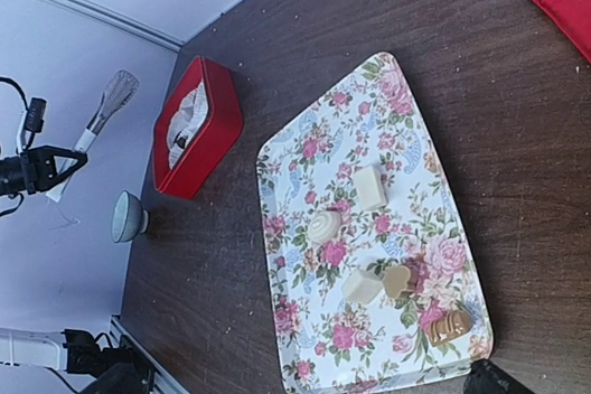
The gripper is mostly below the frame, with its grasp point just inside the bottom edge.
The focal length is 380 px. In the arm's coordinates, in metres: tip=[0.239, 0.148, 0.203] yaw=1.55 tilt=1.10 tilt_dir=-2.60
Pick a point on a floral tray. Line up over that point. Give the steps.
Floral tray: at (313, 144)
Going straight down, the gripper lands at: (512, 348)
Gap right in the image ≈ -0.170 m
Gap up in the image ≈ 0.228 m
Image right, in the arm's axes = (cos(yaw), sin(yaw)) = (cos(1.55), sin(1.55)) = (0.021, 1.000)
Image up, in the arm's axes = (-sin(yaw), cos(yaw)) = (-1.000, 0.021)
Move = gap right · image right + gap up · image up = -0.170 · (0.021, 1.000) + 0.228 · (-1.000, 0.021) = (-0.232, -0.165) m
New position = tip + move = (0.239, 0.148) + (-0.232, -0.165) = (0.007, -0.017) m
Length of the move = √((-0.232)² + (-0.165)²) = 0.285 m
Lined up already (within 0.02 m)? 0.285 ≥ 0.02, so no
